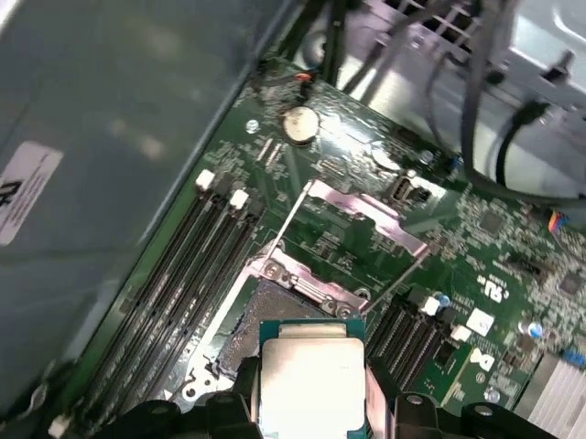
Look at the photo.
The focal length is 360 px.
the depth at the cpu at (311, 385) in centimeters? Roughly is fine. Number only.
15

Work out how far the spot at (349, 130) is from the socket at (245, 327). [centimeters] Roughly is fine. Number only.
13

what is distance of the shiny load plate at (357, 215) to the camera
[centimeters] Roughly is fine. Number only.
21

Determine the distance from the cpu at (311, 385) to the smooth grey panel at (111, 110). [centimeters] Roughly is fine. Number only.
13

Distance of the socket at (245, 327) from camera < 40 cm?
yes

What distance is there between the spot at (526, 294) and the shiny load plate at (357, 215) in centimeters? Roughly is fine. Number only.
11

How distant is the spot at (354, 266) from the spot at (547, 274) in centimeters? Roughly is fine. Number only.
11

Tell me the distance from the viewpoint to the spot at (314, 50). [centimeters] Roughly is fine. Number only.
23

